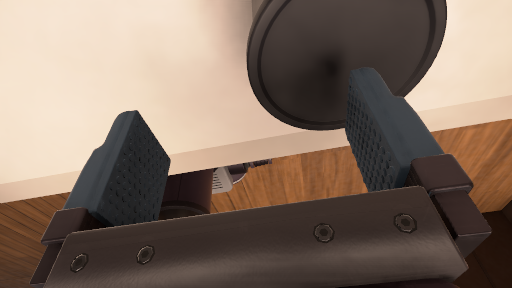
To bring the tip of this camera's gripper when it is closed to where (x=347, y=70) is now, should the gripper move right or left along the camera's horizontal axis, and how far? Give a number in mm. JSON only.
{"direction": "right", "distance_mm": 51}

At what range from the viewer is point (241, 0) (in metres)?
0.192

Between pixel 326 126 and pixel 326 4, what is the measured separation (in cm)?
7.1

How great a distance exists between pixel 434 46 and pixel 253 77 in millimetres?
88

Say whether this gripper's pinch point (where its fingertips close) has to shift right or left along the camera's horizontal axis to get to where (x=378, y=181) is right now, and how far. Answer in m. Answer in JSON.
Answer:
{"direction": "right", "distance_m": 0.049}

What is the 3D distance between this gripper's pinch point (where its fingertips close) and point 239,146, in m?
0.175

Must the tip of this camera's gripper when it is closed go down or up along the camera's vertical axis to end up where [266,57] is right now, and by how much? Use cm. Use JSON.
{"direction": "up", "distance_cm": 3.1}

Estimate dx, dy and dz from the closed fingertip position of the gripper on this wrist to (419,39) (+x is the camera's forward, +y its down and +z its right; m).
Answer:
(-0.004, -0.038, 0.081)

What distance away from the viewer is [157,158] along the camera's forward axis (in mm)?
134

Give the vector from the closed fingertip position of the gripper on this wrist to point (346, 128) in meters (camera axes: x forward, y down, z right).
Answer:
(0.002, 0.003, 0.049)

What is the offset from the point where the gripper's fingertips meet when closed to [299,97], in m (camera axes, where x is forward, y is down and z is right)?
(0.017, -0.015, 0.028)

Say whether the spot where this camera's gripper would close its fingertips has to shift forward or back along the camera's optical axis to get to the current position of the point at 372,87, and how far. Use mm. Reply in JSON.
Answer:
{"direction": "back", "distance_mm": 30}

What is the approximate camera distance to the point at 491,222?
2520 mm

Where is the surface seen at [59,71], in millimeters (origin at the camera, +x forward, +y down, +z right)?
(224, -61, -165)

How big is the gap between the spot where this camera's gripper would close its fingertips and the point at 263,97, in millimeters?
21

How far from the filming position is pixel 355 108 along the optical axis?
0.112 m

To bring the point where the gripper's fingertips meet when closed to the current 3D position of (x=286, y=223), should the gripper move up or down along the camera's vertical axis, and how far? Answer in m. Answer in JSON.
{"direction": "down", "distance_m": 0.030}

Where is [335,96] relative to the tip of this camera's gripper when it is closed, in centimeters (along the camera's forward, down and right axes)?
(1.8, -1.5, 4.8)

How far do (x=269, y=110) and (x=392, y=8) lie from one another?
0.243ft

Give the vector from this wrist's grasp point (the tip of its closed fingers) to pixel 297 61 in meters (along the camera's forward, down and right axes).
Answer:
(0.001, -0.029, 0.024)
